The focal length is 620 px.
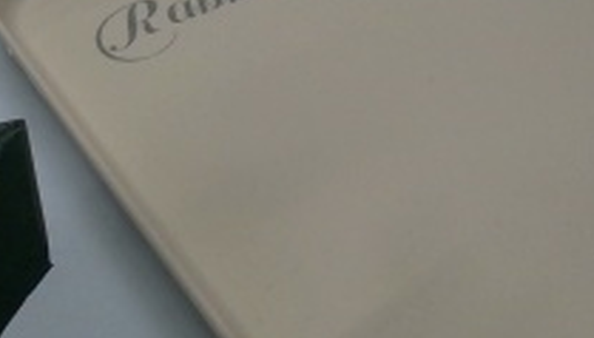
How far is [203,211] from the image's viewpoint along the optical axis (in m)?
0.178

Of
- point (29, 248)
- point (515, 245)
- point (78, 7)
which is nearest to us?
point (29, 248)

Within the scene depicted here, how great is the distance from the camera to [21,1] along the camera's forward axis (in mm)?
231

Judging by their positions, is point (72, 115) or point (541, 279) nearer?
point (541, 279)

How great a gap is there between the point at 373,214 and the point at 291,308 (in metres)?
0.040

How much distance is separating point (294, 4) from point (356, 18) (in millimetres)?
26

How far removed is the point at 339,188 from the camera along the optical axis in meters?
0.187

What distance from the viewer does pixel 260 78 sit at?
0.216 meters

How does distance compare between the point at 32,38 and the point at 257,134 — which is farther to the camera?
the point at 32,38

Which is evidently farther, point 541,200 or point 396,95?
point 396,95

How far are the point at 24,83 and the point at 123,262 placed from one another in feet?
0.270

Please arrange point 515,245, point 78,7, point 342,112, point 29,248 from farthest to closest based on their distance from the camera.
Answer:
point 78,7 → point 342,112 → point 515,245 → point 29,248

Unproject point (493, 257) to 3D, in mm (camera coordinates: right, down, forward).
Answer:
(56, 25, 176)

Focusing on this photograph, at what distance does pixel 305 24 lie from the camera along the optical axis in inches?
9.36

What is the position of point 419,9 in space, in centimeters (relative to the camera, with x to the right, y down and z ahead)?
(4.9, -6.4, 25.0)

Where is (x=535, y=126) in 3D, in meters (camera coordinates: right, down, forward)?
(0.081, -0.015, 0.212)

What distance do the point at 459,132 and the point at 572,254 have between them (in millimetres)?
53

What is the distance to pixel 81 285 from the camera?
161 millimetres

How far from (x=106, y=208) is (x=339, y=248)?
0.223ft

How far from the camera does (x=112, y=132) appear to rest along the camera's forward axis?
195 mm

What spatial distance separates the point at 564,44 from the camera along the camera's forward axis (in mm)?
244

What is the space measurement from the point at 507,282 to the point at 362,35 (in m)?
0.110

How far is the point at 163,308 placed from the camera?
159 millimetres
